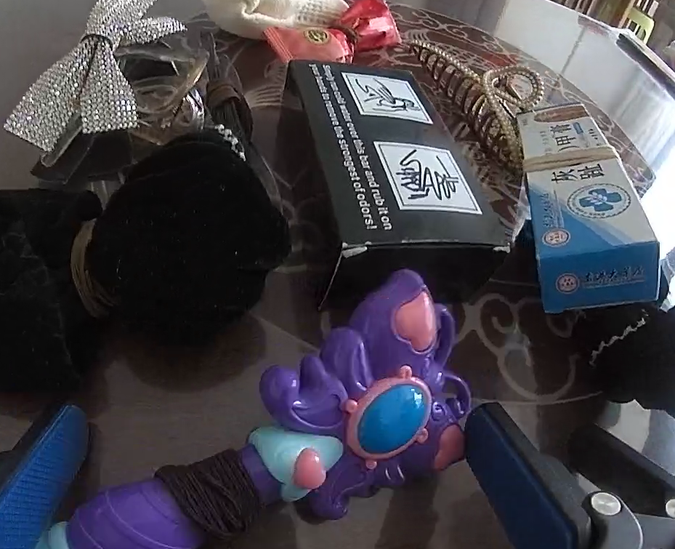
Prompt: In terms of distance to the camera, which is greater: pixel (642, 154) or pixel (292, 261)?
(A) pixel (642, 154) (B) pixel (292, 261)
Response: (A) pixel (642, 154)

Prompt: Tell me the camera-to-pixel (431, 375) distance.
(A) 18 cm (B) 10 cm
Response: (B) 10 cm

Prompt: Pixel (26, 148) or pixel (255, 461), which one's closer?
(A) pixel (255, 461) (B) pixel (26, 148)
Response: (A) pixel (255, 461)

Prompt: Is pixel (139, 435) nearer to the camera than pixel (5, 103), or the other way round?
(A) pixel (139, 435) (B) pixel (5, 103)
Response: (A) pixel (139, 435)

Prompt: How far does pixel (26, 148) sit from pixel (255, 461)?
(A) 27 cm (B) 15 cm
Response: (B) 15 cm

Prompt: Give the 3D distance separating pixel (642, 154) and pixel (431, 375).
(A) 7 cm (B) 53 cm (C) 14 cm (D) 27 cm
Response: (D) 27 cm

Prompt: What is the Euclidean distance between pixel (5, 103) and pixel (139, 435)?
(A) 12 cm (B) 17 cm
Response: (B) 17 cm

